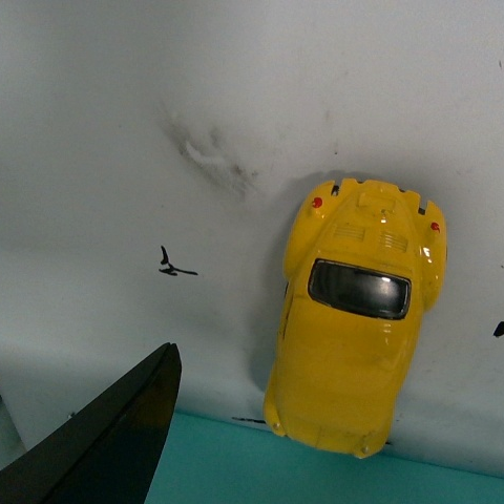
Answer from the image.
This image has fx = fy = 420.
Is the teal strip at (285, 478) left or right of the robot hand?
left

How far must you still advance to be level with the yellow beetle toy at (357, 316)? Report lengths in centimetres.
around 0.8cm

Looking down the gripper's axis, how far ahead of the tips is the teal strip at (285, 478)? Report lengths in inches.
around 0.9in

